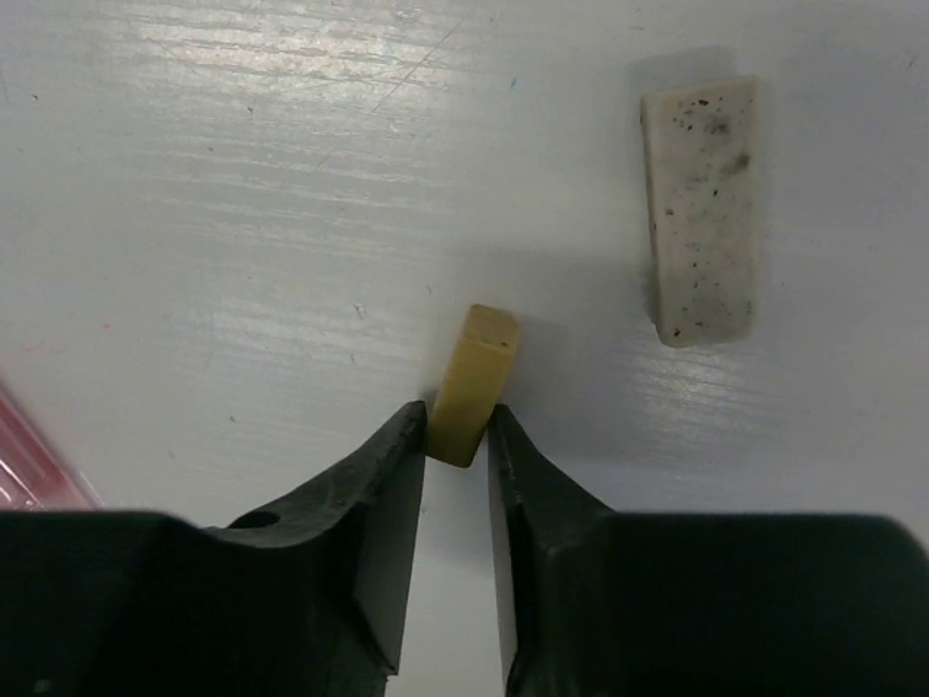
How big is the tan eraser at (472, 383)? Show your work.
Real size ≈ 4.0 cm
Edges: (444, 460), (500, 309)
Size in pixels = √((500 - 444)² + (460 - 309)²) = 161 px
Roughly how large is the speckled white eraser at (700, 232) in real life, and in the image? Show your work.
Real size ≈ 5.3 cm
Edges: (700, 84), (700, 343)
Size in pixels = 343 - 84 = 259 px
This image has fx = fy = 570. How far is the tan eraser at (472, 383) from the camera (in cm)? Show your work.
Depth = focal length × real size / size in pixels = 570 × 4.0 / 161 = 14.2 cm
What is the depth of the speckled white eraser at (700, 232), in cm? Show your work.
Depth = focal length × real size / size in pixels = 570 × 5.3 / 259 = 11.7 cm
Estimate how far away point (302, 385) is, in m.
0.152
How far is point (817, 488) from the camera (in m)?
0.150
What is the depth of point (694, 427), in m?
0.146
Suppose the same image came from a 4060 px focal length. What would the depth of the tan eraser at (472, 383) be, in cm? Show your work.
Depth = focal length × real size / size in pixels = 4060 × 4.0 / 161 = 100.9 cm
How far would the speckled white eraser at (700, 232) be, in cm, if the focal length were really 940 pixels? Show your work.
Depth = focal length × real size / size in pixels = 940 × 5.3 / 259 = 19.2 cm
